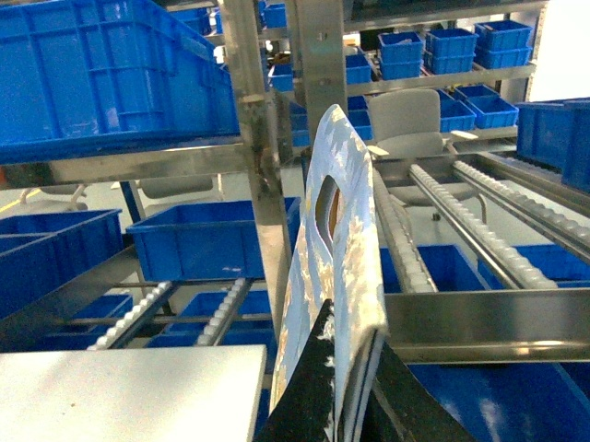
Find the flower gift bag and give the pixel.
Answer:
(355, 239)

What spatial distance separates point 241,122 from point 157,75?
5.39 inches

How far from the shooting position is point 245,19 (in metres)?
0.401

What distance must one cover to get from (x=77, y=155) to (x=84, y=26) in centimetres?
16.0

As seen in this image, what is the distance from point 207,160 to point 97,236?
36.65 inches

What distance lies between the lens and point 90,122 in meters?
0.470

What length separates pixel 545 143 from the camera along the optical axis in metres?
1.011

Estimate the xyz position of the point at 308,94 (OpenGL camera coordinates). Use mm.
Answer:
(4, 167, -456)

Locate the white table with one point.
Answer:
(130,405)

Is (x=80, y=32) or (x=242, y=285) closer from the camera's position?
(x=80, y=32)

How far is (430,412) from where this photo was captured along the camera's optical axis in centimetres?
6.2

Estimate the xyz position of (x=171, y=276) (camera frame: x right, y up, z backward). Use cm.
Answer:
(-38.4, -13.7, -106.7)

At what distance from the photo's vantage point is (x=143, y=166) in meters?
0.477

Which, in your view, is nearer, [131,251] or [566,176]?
[566,176]

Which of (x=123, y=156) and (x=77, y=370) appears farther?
(x=77, y=370)

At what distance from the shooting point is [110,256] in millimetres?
1265

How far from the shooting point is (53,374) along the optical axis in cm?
61.5

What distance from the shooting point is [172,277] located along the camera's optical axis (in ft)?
3.500
